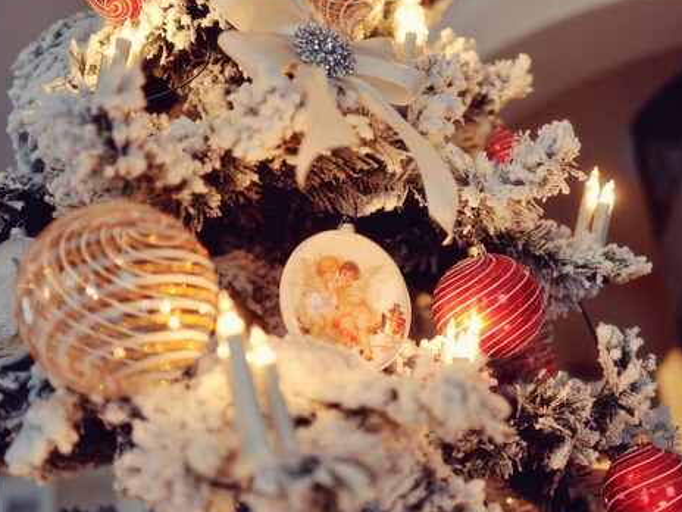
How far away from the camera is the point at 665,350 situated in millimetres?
3023

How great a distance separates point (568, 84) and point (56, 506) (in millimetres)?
1736

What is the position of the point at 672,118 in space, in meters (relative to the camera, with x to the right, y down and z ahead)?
(1.28, -0.53, 3.03)

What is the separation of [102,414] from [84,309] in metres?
0.08

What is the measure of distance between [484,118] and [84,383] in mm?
607

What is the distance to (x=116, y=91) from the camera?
53 centimetres

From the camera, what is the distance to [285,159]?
67 centimetres

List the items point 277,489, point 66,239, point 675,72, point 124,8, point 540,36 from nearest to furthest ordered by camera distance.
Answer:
point 277,489 → point 66,239 → point 124,8 → point 540,36 → point 675,72

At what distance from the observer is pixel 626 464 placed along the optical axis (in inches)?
29.0

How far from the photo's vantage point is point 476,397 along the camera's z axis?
49 cm

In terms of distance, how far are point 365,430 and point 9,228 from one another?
452mm

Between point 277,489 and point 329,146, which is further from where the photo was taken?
point 329,146

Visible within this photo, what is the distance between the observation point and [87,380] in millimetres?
535

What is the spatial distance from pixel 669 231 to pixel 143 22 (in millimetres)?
2426

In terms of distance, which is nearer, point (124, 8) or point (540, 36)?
point (124, 8)

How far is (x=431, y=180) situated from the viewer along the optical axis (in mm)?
682

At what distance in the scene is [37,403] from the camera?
0.55 meters

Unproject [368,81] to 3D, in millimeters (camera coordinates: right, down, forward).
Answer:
(25, -159, 722)

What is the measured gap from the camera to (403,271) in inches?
35.6

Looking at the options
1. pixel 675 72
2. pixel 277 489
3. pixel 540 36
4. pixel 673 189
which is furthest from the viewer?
pixel 673 189

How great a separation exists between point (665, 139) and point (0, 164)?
249 centimetres

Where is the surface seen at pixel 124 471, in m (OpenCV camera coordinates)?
(-0.14, 0.14, 0.51)

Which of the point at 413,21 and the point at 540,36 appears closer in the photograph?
the point at 413,21
